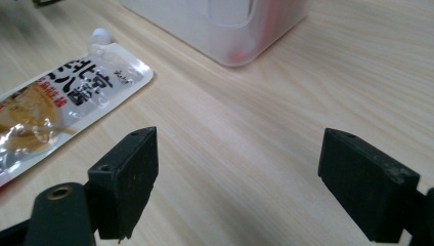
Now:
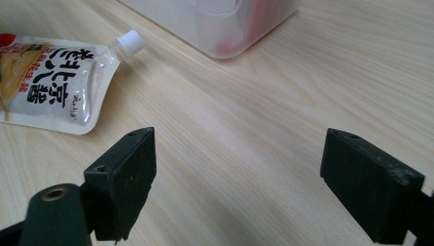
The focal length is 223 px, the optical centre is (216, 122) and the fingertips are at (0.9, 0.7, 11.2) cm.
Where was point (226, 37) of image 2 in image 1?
[238, 46]
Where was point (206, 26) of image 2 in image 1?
[218, 36]
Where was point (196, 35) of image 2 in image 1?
[207, 44]
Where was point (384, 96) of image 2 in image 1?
[396, 102]
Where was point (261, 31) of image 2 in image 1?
[272, 38]
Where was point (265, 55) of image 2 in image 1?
[276, 62]
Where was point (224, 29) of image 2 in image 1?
[236, 38]
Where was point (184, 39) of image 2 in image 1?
[196, 47]
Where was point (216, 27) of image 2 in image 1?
[228, 37]
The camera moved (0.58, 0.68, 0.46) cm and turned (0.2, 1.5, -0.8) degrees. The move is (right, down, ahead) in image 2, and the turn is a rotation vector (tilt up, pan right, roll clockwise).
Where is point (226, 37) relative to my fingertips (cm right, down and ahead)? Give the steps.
In image 1: (238, 46)
Lens distortion: small
Without the rotation = (238, 46) rotated by (-0.2, -1.5, 0.8) degrees = (233, 47)
Disparity in y = 47 - 37 = 10 px
Pixels from centre = 47 - 122 = -75 px
Depth = (focal length × move down - pixels from centre × move ahead) / disparity = (223 × 0.68 - (-75) × 0.46) / 10 = (151.64 - (-34.5)) / 10 = 186.14 / 10 = 18.6 cm
Right of the camera = (x - centre x) × depth / focal length = (226 - 216) × 18.6 / 223 = 0.8 cm
Down from the camera = (y - centre y) × depth / focal length = (37 - 122) × 18.6 / 223 = -7.1 cm
From the fingertips = (right, down, depth) - fingertips = (0.8, -7.1, 18.6) - (0.9, 0.7, 11.2) = (-0.1, -7.8, 7.4) cm
If I closed now, would that point be between the fingertips? no
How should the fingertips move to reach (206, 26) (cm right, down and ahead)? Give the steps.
In image 1: (218, 36)
Lens distortion: small
Without the rotation = (218, 36) rotated by (-0.2, -1.5, 0.8) degrees = (213, 37)
Disparity in y = 37 - 26 = 11 px
Pixels from centre = 37 - 122 = -85 px
Depth = (focal length × move down - pixels from centre × move ahead) / disparity = (223 × 0.68 - (-85) × 0.46) / 11 = (151.64 - (-39.1)) / 11 = 190.74 / 11 = 17.3 cm
Right of the camera = (x - centre x) × depth / focal length = (206 - 216) × 17.3 / 223 = -0.8 cm
Down from the camera = (y - centre y) × depth / focal length = (26 - 122) × 17.3 / 223 = -7.4 cm
From the fingertips = (right, down, depth) - fingertips = (-0.8, -7.4, 17.3) - (0.9, 0.7, 11.2) = (-1.7, -8.1, 6.1) cm
If I closed now, would that point be between the fingertips? no
